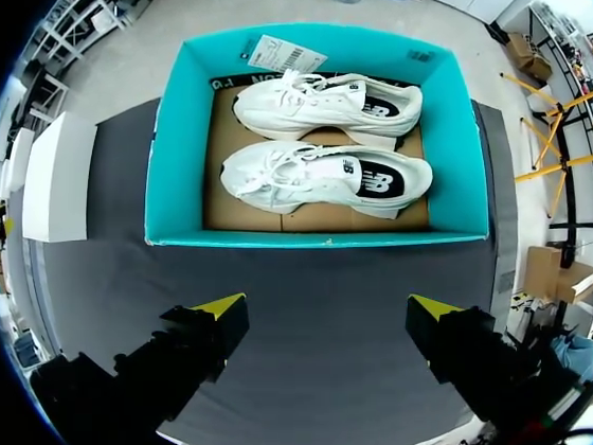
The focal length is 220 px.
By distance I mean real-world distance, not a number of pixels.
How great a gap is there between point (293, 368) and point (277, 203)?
0.304 m

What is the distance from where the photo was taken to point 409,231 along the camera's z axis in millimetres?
339

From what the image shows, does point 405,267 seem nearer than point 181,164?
No

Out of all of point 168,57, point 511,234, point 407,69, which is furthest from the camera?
point 168,57

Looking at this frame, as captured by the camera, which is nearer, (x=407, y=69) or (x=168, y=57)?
(x=407, y=69)

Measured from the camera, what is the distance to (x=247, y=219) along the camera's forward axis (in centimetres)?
35.8

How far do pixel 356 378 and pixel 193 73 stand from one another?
0.611 meters

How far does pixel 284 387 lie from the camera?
1.175 ft

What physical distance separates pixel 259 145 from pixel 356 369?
43.0cm

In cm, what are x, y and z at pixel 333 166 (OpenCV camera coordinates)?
(4.4, -6.8, 26.3)

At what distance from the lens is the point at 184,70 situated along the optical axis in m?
0.238

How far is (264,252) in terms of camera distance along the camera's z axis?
362 mm

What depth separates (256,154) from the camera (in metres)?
0.297

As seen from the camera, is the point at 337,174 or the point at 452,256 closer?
the point at 337,174

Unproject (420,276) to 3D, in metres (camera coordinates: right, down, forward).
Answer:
(0.221, 0.099, 0.347)

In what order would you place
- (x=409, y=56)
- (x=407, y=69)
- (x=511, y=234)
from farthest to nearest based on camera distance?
(x=511, y=234) → (x=407, y=69) → (x=409, y=56)

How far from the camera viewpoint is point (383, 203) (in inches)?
10.43

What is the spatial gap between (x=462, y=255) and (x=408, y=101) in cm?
30.7

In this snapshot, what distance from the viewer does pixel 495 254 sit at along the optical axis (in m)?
0.337

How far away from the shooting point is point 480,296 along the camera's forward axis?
0.338 meters

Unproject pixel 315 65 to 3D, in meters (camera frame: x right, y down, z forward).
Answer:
(0.021, -0.253, 0.294)

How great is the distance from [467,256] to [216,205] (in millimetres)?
482

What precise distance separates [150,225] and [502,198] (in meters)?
0.641
